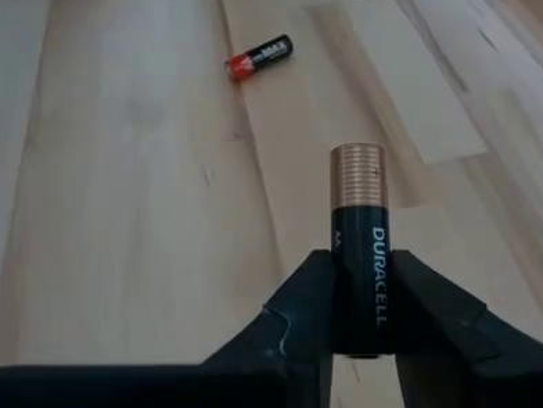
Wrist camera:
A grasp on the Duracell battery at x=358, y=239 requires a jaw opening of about 1.3 cm.
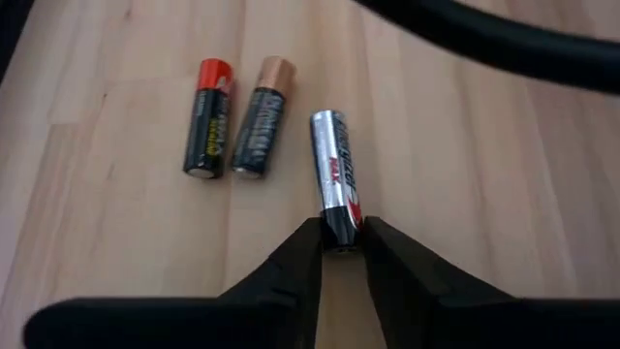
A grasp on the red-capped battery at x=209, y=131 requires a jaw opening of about 1.3 cm.
